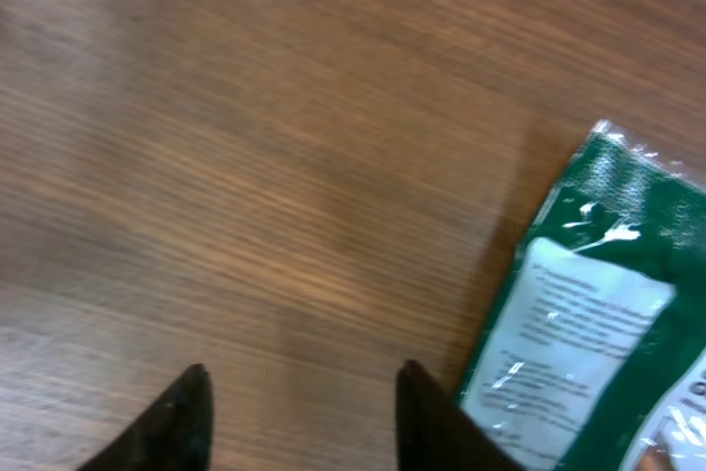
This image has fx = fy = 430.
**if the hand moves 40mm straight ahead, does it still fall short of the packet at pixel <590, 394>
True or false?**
true

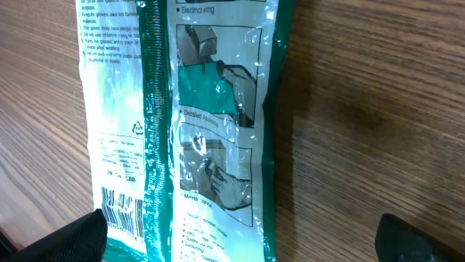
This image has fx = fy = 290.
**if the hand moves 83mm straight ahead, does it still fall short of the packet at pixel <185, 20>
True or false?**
false

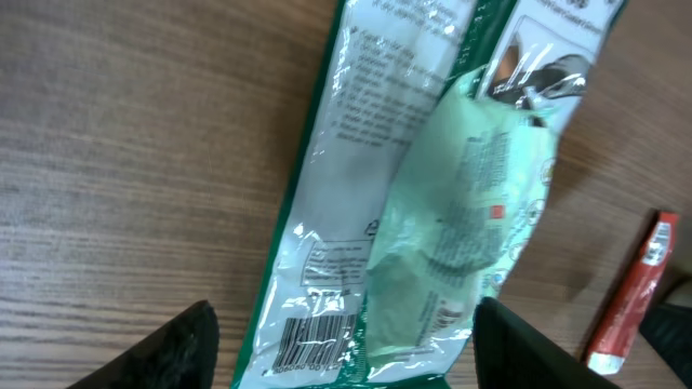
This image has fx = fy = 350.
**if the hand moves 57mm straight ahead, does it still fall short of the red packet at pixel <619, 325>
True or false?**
true

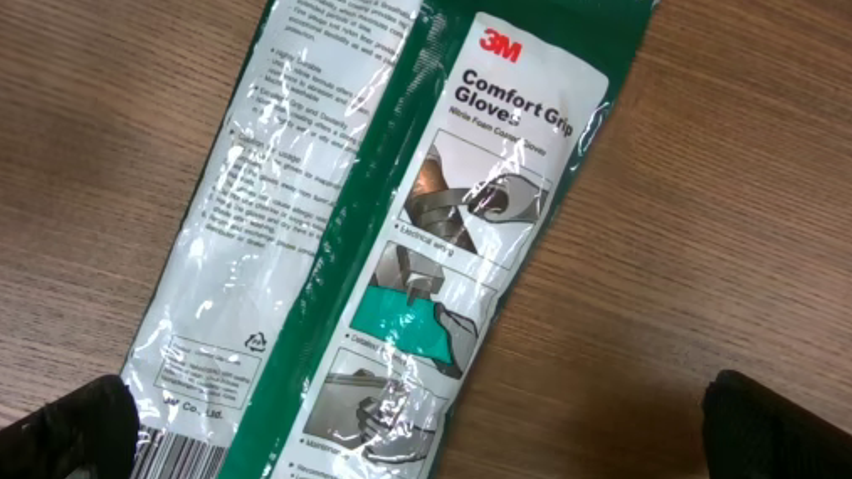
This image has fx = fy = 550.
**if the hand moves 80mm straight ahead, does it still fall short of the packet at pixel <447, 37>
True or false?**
true

